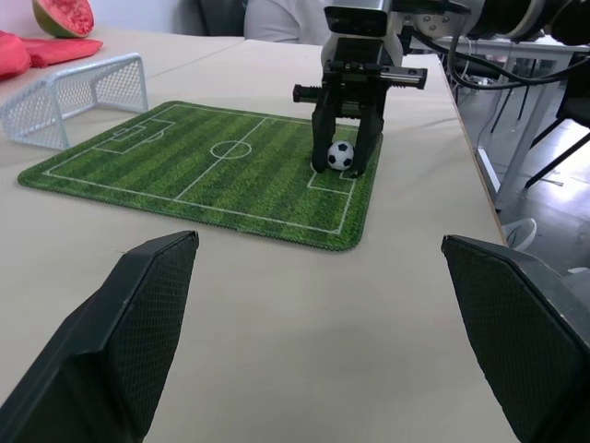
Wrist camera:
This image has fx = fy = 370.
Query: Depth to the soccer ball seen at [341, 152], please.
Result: 0.26 meters.
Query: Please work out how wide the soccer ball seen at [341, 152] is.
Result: 0.02 meters.
